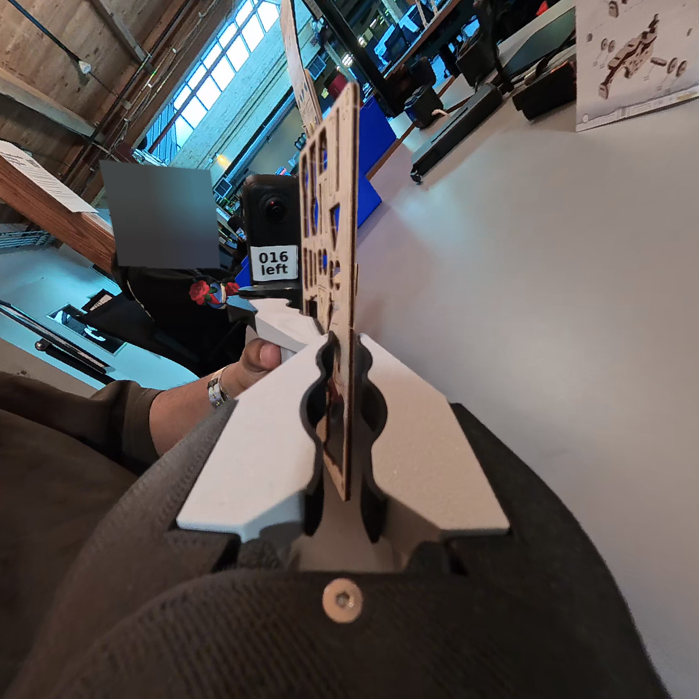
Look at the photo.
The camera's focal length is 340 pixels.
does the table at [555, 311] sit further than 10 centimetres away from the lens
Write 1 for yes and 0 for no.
1
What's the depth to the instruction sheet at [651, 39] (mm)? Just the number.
212
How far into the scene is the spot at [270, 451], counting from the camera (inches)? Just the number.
3.1
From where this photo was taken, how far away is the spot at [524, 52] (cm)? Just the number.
51.3
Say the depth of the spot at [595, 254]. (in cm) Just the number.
18.4
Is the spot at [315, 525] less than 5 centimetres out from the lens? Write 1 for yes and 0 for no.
0
